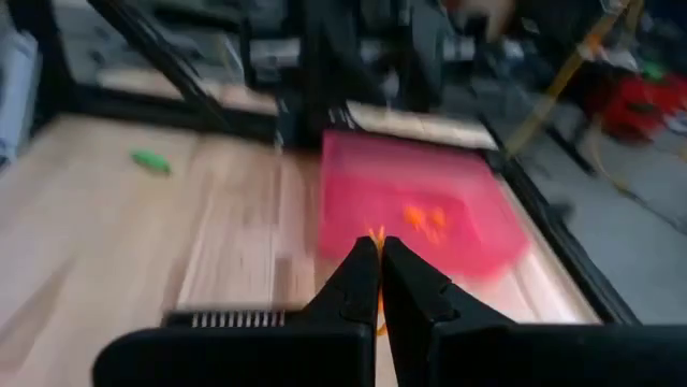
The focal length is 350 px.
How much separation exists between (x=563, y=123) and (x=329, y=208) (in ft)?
11.906

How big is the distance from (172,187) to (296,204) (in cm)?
15.6

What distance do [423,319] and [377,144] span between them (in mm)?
458

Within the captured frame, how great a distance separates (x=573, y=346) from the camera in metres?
0.035

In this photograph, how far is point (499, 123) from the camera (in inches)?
119.99

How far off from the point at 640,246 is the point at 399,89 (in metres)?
2.632

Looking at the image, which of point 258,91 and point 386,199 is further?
point 386,199

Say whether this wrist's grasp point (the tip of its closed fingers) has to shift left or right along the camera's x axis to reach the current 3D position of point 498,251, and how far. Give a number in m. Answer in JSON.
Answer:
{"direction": "right", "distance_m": 0.170}

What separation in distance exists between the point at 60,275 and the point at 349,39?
332 mm

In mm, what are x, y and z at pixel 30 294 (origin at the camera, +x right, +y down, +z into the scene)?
(-279, 87, 300)

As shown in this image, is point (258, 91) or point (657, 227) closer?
point (258, 91)

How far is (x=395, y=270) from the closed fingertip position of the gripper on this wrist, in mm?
27

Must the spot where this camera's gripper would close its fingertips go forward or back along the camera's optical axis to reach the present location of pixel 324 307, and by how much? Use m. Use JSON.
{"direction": "back", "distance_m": 0.046}

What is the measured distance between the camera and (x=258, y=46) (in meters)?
0.234

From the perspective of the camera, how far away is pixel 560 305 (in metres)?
0.440

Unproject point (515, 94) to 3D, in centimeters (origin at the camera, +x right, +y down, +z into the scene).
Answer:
(159.2, -95.6, 334.0)

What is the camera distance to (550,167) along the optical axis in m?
2.677

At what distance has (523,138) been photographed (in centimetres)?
287.8

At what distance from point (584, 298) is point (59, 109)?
76.5 centimetres

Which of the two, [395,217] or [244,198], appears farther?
[395,217]

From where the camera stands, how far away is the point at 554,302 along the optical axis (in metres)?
0.442

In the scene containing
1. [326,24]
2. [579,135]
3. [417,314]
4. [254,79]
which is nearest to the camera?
[417,314]

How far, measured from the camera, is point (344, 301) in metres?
0.066

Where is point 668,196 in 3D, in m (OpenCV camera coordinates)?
(2.559, 0.023, 2.781)

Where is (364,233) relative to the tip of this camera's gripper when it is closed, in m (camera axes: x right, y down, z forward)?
(0.007, 0.034, 0.342)

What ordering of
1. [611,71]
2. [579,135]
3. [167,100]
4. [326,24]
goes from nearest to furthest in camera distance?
[326,24] < [167,100] < [611,71] < [579,135]

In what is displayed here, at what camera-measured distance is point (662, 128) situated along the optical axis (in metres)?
3.429
